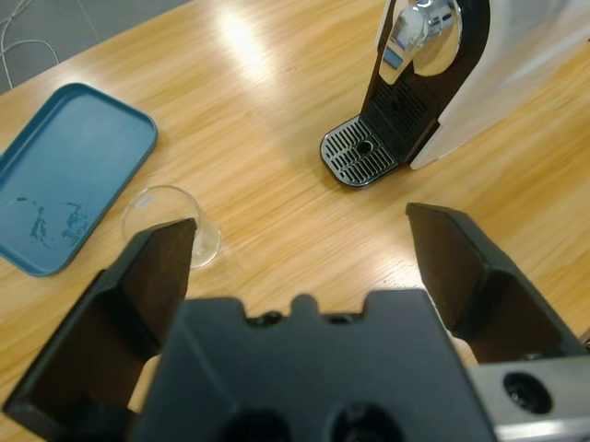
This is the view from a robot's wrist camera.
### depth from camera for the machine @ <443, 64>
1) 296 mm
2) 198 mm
2

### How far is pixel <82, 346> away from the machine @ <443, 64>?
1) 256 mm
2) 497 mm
1

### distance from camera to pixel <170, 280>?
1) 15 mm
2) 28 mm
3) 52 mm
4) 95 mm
4

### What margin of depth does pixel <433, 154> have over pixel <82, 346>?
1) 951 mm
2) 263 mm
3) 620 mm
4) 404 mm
2

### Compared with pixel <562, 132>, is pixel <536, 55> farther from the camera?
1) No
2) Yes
1

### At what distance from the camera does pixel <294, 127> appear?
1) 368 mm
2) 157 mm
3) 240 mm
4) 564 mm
1

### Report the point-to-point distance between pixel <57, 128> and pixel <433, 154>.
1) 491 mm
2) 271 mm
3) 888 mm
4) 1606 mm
1

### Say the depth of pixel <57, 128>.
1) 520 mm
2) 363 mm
2

